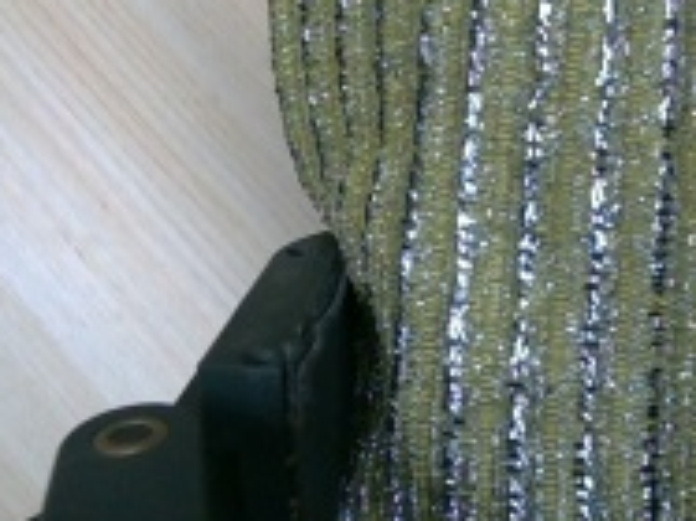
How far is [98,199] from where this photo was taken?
0.17 meters

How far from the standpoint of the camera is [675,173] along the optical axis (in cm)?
7.1

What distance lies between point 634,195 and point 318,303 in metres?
0.03

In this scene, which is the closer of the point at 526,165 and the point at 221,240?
the point at 526,165

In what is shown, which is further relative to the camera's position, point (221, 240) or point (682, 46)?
point (221, 240)

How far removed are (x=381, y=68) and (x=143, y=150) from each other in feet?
0.34

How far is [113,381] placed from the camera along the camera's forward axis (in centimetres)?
16.8

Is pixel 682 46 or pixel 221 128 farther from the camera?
pixel 221 128

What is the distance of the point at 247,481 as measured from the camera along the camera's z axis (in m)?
0.08

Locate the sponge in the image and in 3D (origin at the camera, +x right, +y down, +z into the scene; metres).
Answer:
(571, 169), at (0.020, -0.008, 0.071)

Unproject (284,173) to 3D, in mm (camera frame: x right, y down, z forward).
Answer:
(-12, -18, 168)

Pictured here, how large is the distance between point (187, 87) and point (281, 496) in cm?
11.7

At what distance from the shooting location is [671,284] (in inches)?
2.85

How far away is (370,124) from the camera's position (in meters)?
0.08

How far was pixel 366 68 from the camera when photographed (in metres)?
0.08

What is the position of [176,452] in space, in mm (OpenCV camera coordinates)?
(-14, 16, 70)

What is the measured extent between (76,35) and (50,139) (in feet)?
0.07

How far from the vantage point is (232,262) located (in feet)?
0.55
